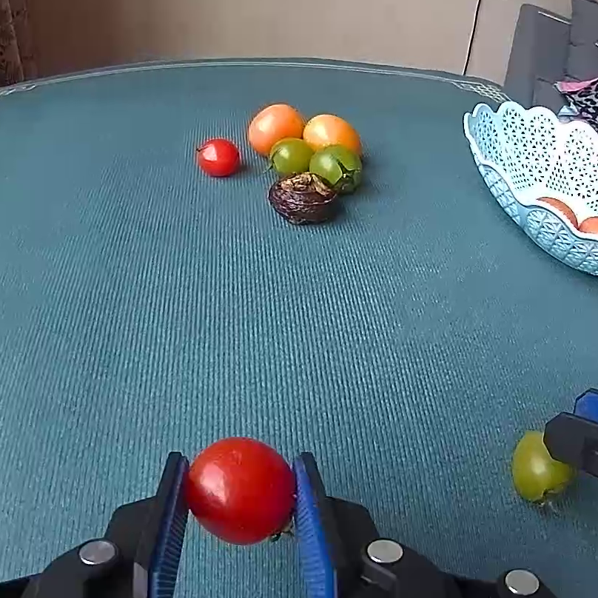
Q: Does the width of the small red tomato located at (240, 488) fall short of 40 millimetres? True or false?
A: True
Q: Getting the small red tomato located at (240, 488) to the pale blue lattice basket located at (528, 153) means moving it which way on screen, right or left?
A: Right
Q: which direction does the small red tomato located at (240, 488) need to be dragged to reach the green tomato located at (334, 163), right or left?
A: Right
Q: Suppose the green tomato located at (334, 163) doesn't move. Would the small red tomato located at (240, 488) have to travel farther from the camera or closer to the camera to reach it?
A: Farther
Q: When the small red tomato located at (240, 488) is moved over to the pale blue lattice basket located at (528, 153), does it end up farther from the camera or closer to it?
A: Farther
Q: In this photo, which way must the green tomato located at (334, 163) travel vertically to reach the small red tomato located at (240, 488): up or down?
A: Down
